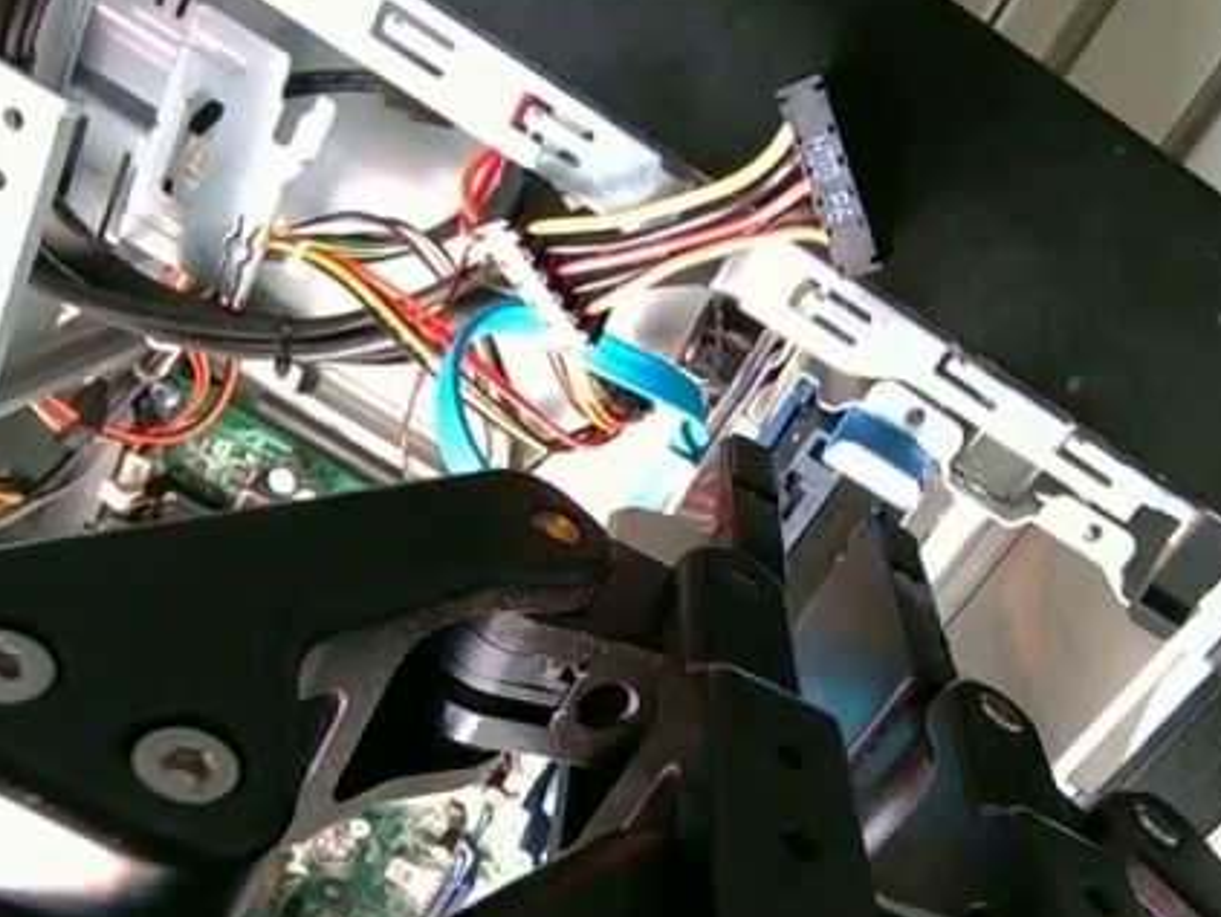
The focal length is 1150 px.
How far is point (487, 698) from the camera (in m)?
0.107
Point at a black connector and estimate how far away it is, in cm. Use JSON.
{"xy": [805, 102], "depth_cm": 13.6}
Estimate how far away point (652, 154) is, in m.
0.159
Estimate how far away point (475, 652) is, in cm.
10.5
